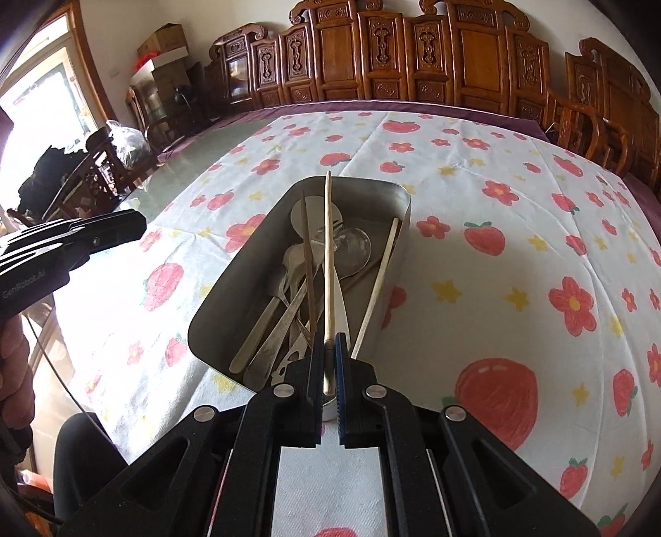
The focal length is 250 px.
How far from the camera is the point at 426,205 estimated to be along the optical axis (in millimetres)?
279

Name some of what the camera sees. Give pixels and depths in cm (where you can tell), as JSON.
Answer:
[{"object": "pale chopstick", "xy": [380, 281]}, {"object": "dark chopstick", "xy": [308, 264], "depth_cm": 21.0}, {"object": "metal tray", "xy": [231, 298], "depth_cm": 20.1}]

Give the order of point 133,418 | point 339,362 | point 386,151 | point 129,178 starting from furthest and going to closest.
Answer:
point 129,178 → point 386,151 → point 133,418 → point 339,362

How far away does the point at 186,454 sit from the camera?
0.048 meters

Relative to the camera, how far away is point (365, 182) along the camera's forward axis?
0.237m

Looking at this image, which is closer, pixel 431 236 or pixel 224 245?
pixel 431 236

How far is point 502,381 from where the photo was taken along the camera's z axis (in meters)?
0.148

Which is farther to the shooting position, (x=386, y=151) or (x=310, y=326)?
(x=386, y=151)

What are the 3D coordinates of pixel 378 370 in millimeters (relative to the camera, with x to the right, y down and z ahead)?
(36, 67, 177)

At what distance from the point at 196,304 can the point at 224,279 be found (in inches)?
3.45

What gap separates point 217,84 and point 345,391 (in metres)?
2.005

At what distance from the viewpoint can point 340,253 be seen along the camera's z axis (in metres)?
0.220

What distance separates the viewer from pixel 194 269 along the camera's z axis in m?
0.284

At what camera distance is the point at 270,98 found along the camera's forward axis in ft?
4.025

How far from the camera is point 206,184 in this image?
1.428 feet

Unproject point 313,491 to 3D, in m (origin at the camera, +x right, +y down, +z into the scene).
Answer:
(-0.011, 0.145, 0.128)

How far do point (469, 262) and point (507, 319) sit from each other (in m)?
0.068

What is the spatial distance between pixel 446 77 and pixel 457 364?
1.224 meters
